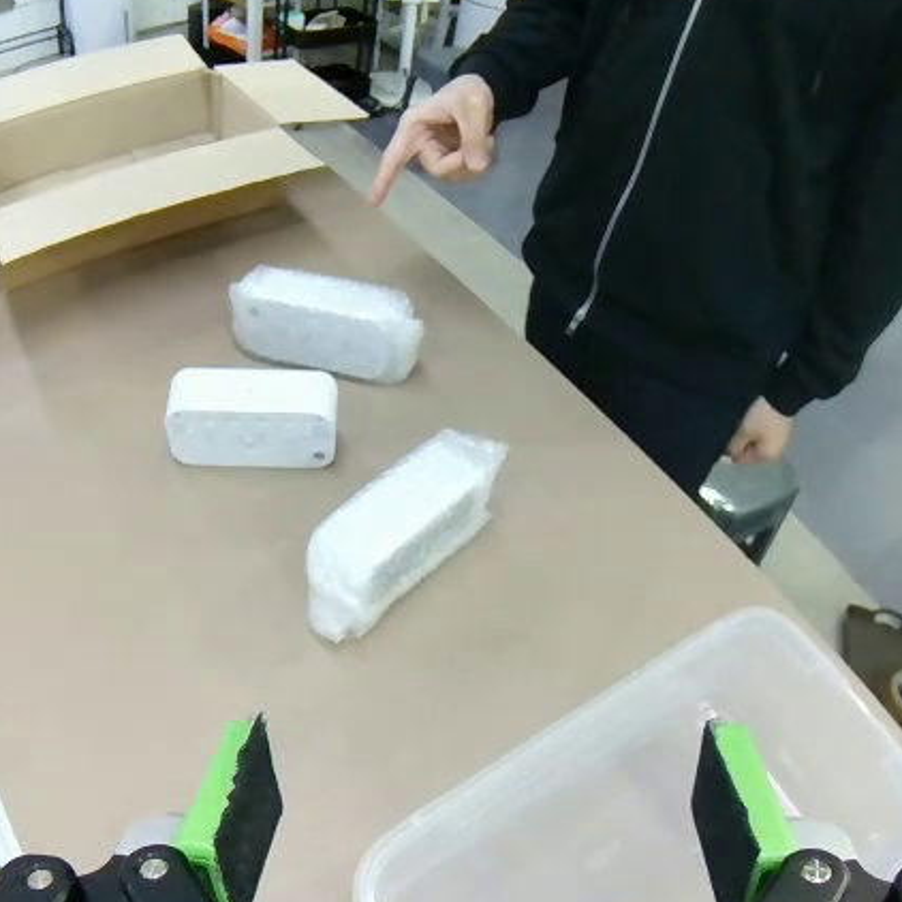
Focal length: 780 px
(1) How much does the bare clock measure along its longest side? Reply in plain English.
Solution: 135 mm end to end.
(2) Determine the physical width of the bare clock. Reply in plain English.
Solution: I'd say 80 mm.
